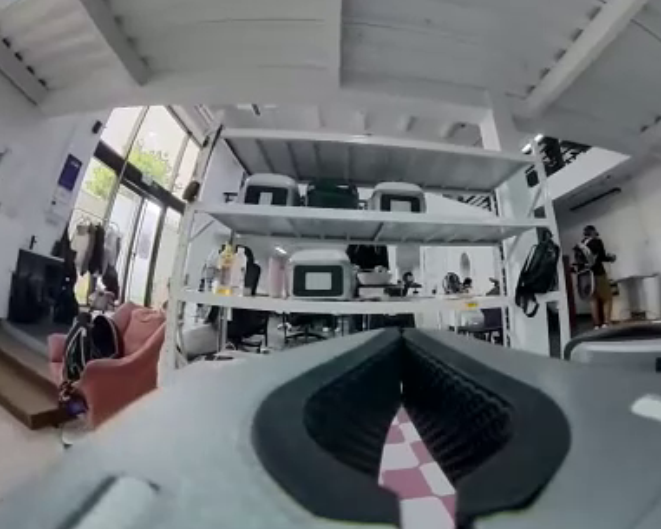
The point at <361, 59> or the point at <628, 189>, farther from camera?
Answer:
The point at <628, 189> is more distant.
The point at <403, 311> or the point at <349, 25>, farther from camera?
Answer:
The point at <349, 25> is more distant.
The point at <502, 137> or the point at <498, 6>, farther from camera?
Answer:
The point at <502, 137> is more distant.
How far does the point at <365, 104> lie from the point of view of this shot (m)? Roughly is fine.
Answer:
2.0 m.
